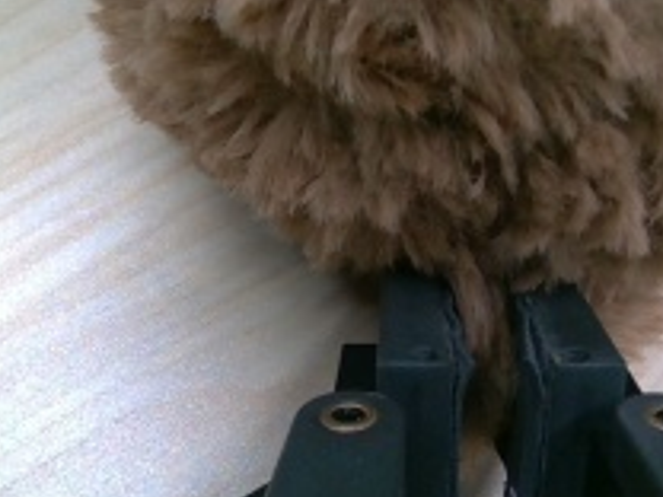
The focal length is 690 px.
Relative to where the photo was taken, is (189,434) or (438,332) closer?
(438,332)

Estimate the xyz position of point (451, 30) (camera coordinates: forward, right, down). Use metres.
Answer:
(0.066, 0.012, -0.021)

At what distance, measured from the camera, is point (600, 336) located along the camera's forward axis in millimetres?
74

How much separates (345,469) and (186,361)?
0.186 ft

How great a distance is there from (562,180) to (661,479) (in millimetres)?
33

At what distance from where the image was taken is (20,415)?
0.349ft

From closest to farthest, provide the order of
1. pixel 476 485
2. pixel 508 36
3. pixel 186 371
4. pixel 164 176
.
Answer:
pixel 508 36, pixel 476 485, pixel 186 371, pixel 164 176

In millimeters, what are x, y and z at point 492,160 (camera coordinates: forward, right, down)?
(75, 18, -10)

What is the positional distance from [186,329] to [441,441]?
5.5 cm

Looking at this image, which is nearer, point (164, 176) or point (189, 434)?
point (189, 434)

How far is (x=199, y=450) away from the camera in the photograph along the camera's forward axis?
0.104 m

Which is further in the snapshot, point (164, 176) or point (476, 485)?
point (164, 176)

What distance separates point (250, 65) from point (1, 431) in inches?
2.60

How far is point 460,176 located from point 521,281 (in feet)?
0.058

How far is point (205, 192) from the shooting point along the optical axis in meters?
0.130

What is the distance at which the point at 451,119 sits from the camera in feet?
0.241

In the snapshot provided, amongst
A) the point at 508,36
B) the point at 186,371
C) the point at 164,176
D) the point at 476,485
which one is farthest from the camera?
the point at 164,176

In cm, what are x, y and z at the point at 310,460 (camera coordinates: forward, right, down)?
(6.2, -0.2, 1.9)

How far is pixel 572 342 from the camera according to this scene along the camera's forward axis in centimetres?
7.3

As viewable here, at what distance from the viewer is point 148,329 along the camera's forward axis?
0.115 metres

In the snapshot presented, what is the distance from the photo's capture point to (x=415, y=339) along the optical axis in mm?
76

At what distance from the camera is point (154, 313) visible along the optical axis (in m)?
0.117
